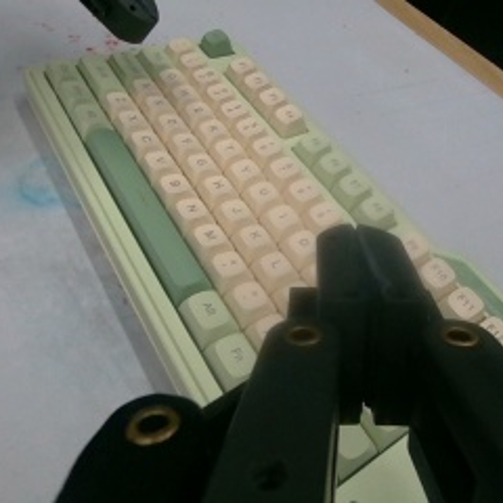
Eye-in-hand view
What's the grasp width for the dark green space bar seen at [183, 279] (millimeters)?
17 millimeters

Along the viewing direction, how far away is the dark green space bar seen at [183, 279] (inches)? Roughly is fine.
8 inches

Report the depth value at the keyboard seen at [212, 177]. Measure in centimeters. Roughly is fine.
24 centimeters

